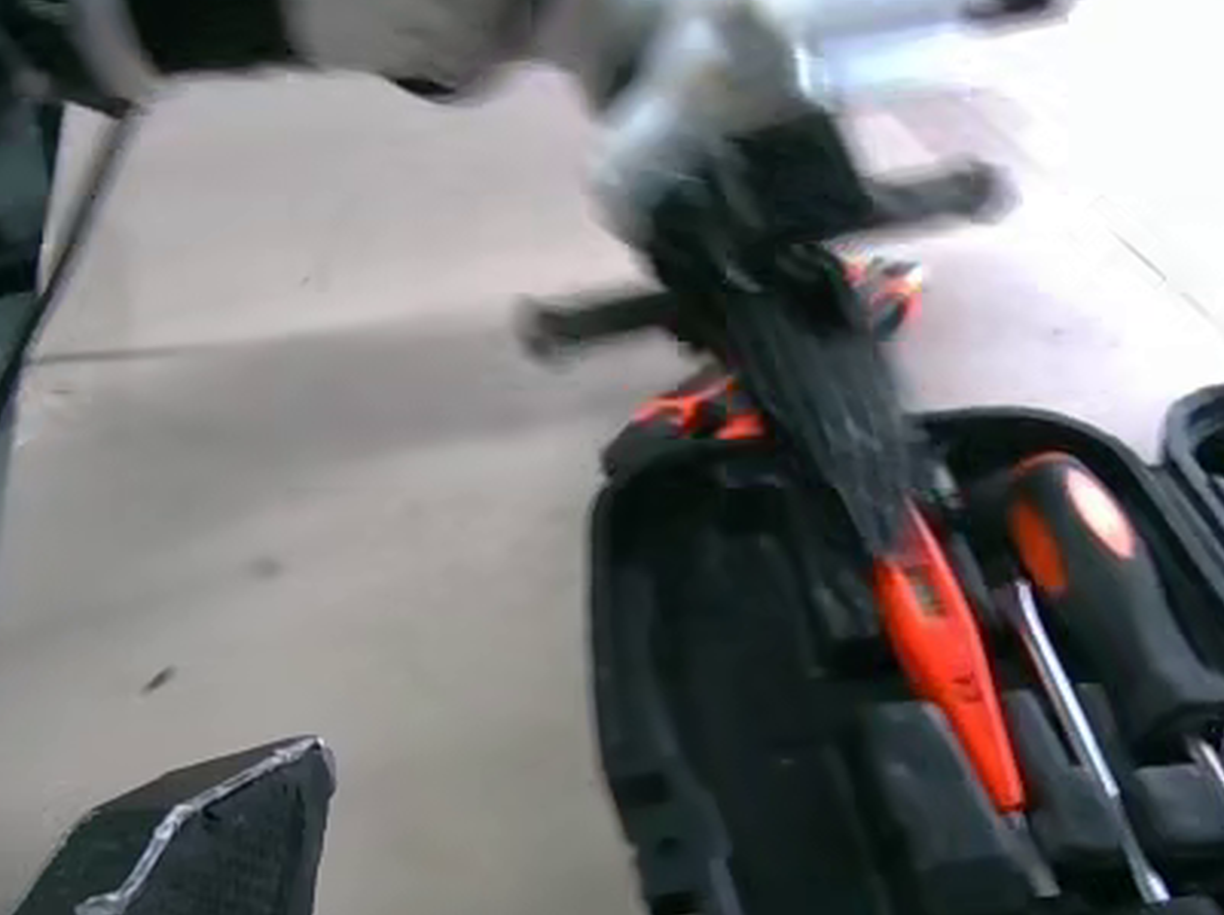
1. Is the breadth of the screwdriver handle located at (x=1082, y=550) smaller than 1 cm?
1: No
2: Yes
1
